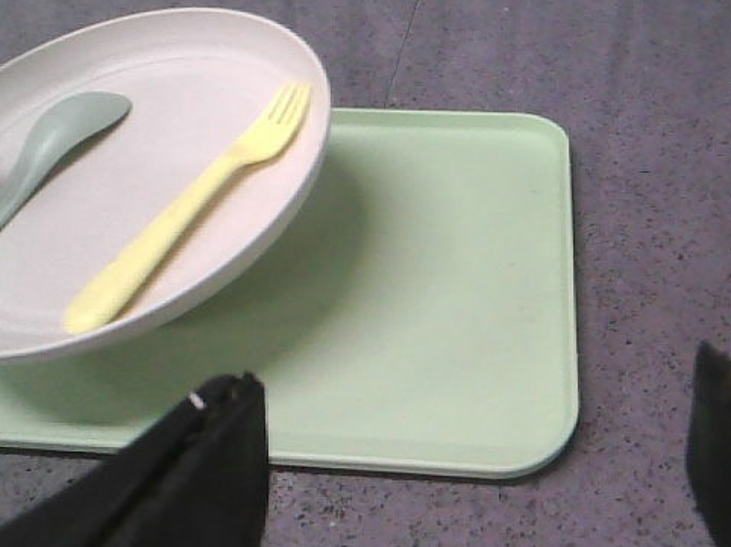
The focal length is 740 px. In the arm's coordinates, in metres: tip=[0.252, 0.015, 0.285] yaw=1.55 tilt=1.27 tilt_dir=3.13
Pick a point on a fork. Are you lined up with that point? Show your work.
Fork: at (191, 211)
Going straight down, the gripper lands: below the image
Error right in the image ≈ -0.146 m
Error up in the image ≈ 0.231 m
Image right, in the arm's axes = (cos(yaw), sin(yaw)) = (cos(1.55), sin(1.55)) = (0.021, 1.000)
Image up, in the arm's axes = (-sin(yaw), cos(yaw)) = (-1.000, 0.021)
Move = error right × image right + error up × image up = -0.146 × (0.021, 1.000) + 0.231 × (-1.000, 0.021) = (-0.234, -0.141) m
Target = tip + move = (0.252, 0.015) + (-0.234, -0.141) = (0.018, -0.126) m
Distance to move = √((-0.234)² + (-0.141)²) = 0.273 m
Lined up (within 0.02 m)? 0.273 ≥ 0.02, so no
